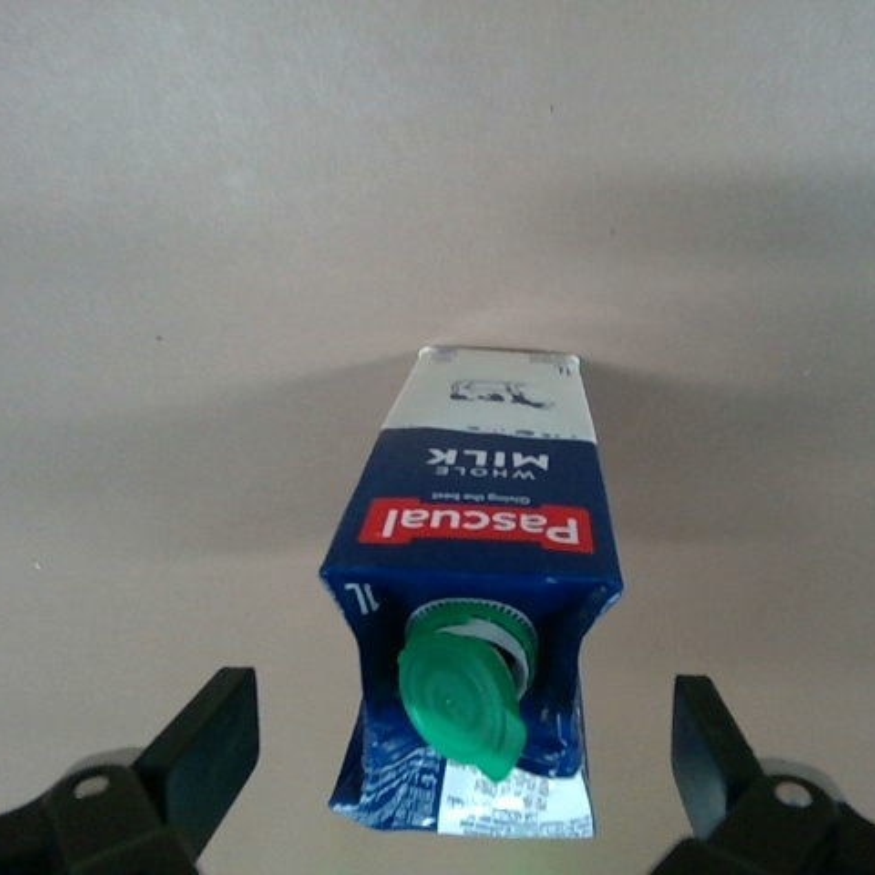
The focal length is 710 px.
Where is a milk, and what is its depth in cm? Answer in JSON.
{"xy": [478, 549], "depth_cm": 17.1}
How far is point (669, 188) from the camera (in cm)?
30.5
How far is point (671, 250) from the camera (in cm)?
31.5
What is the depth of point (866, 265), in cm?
31.9
